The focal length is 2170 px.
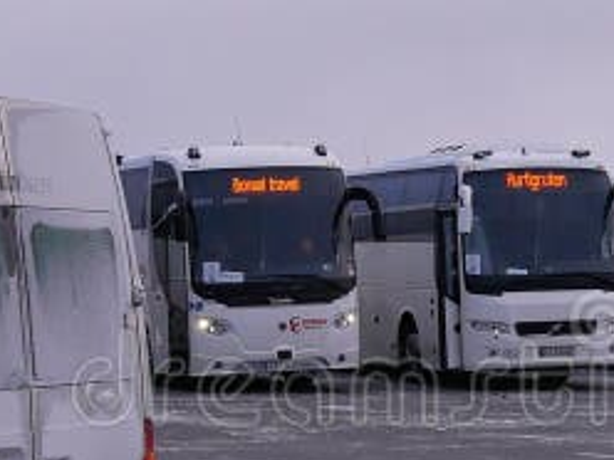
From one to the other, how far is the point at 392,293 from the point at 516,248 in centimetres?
370

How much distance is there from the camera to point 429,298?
3163cm

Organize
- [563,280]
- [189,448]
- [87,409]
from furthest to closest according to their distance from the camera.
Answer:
[563,280] > [189,448] > [87,409]

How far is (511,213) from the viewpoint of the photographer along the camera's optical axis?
30444mm

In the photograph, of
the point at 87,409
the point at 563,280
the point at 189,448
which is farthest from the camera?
the point at 563,280

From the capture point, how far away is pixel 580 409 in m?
26.8

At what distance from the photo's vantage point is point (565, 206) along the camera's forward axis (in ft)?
101

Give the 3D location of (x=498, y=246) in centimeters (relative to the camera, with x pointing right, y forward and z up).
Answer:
(268, 3030, -22)

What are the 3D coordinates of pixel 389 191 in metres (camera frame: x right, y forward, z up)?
(1.30, 34.05, 0.60)

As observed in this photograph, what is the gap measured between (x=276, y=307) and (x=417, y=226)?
336cm

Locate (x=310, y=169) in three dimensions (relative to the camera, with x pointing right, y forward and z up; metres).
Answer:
(0.06, 30.72, 0.85)

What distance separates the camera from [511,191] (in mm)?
30603

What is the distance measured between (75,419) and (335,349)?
21378 mm

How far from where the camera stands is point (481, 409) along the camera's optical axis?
1057 inches

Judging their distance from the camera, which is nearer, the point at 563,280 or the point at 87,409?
the point at 87,409

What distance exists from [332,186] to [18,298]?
73.1ft

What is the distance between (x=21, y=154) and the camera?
28.6 ft

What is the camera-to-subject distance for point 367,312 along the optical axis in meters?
34.8

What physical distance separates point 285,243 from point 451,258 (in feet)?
7.84

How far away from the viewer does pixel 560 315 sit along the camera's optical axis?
30.0 m

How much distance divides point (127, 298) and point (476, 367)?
21195 mm

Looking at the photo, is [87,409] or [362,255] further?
[362,255]
